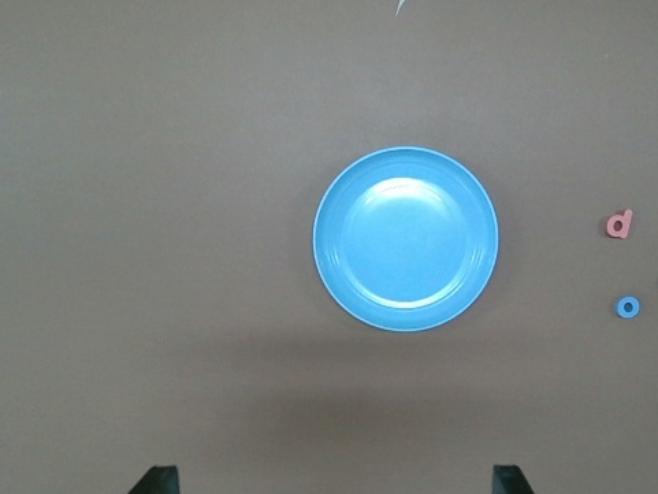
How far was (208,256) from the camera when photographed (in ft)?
1.987

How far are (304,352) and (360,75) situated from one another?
0.311 meters

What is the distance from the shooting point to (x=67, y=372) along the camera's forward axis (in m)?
0.627

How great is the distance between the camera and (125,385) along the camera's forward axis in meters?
0.623

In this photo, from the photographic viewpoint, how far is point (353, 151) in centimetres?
58.6

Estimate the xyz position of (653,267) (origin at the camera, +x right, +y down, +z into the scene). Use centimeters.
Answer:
(36.4, 2.2, 56.6)

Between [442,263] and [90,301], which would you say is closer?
[442,263]

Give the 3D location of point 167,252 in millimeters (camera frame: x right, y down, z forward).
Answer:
(-180, 7, 609)

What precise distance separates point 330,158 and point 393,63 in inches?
4.77

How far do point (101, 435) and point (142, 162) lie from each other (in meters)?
0.321

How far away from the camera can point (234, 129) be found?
0.595 m

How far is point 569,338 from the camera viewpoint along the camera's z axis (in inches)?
22.76

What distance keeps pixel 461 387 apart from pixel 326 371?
15.7cm

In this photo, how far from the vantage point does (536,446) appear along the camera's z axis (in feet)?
1.927

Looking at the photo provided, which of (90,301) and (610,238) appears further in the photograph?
(90,301)

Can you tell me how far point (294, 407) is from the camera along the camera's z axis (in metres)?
0.608

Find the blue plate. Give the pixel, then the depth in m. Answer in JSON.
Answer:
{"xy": [405, 237], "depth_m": 0.580}
